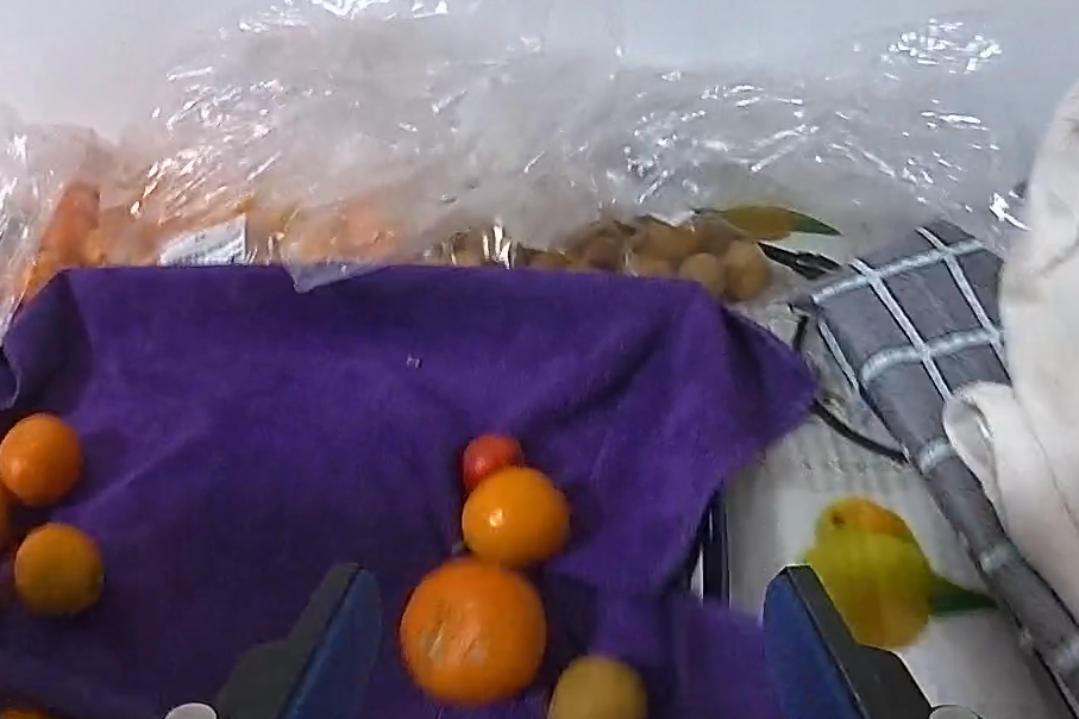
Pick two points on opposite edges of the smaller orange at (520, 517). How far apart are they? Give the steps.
Actual size ≈ 3.3 cm
Opposite edges: (462, 517), (569, 517)
Apparent size = 569 - 462 = 107 px
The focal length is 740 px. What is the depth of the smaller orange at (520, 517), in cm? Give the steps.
Depth = focal length × actual size / apparent size = 740 × 3.3 / 107 = 22.8 cm
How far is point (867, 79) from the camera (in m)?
0.265
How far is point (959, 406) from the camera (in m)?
0.229
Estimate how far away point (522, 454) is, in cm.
24.8
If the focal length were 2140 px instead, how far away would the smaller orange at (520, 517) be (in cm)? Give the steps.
Depth = focal length × actual size / apparent size = 2140 × 3.3 / 107 = 66.0 cm
